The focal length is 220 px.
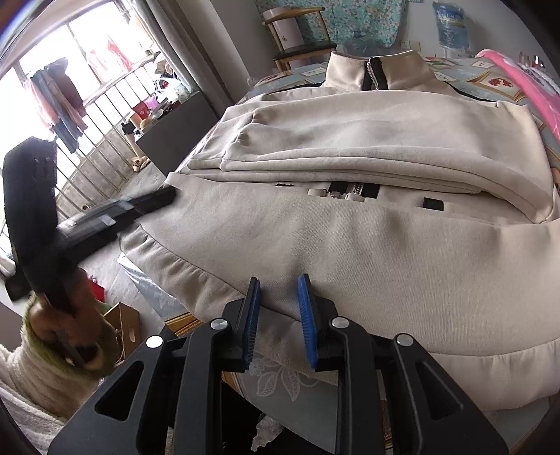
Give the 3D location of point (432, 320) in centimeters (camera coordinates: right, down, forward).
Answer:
(8.1, 4.7, 8.5)

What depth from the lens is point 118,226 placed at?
0.113 metres

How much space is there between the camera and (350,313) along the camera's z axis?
0.104 metres

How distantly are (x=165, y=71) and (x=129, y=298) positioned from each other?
1.902 meters

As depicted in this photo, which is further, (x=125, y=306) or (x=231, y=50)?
(x=231, y=50)

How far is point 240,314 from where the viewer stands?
88mm

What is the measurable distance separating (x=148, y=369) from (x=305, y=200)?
0.144 m

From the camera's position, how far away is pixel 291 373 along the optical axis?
4.33 inches

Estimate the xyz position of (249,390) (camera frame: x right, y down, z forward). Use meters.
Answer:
(-0.018, 0.103, 0.111)

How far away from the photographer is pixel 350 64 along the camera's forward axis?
0.238 meters

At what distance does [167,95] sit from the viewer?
1.147m

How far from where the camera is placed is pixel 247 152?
0.722 ft

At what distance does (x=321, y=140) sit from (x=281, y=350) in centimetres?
19.6

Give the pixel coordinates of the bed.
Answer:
(490, 79)

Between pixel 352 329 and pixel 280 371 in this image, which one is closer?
pixel 352 329

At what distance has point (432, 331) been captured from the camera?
0.268 feet

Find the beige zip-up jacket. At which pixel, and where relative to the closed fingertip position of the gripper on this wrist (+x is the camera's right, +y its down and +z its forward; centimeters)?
(350, 224), offset (4.6, -4.1, 0.6)

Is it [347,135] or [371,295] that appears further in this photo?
[347,135]

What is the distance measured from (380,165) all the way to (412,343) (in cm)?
12.6
